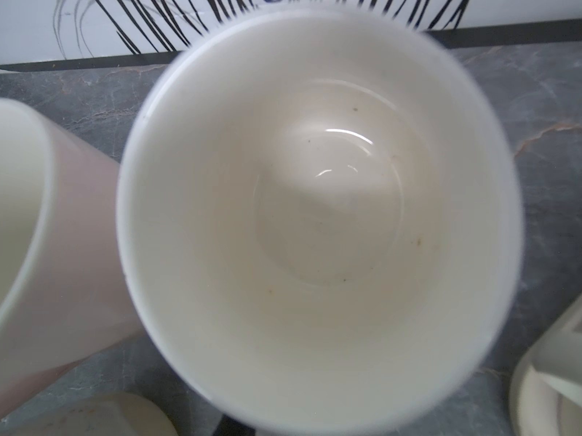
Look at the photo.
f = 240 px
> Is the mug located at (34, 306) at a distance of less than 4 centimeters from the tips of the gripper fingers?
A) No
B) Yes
A) No
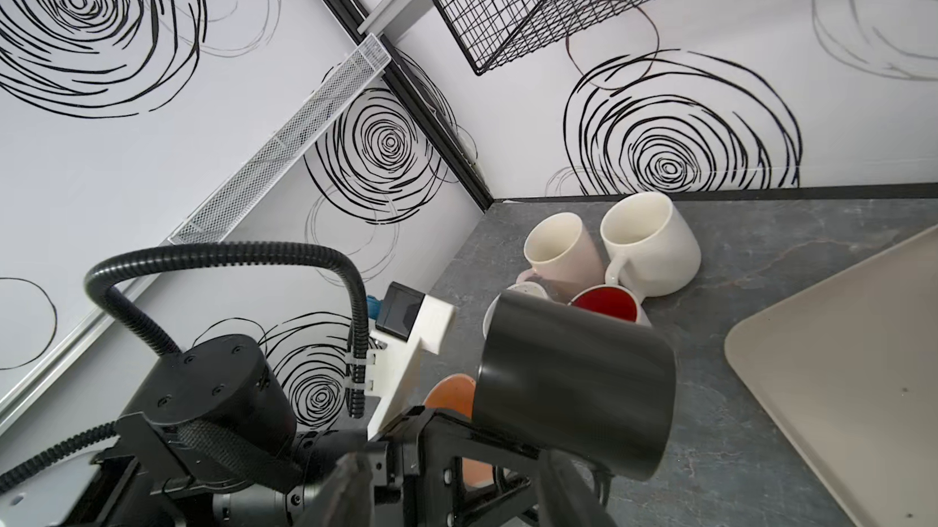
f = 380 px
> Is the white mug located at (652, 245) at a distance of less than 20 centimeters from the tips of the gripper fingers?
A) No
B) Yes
A) No
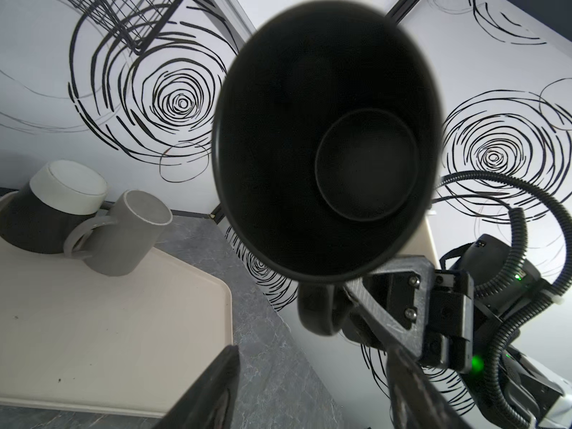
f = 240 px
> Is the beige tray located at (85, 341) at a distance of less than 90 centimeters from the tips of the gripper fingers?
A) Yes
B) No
A) Yes
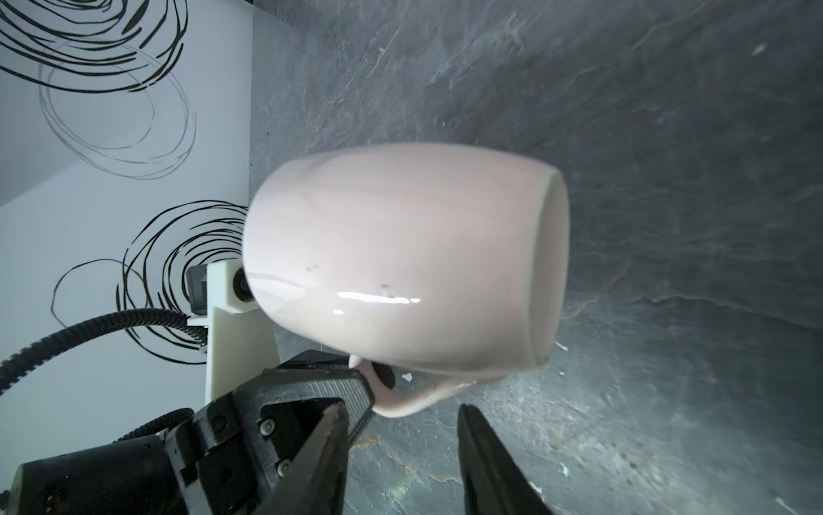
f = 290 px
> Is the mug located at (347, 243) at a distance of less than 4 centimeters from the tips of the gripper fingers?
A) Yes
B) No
B) No
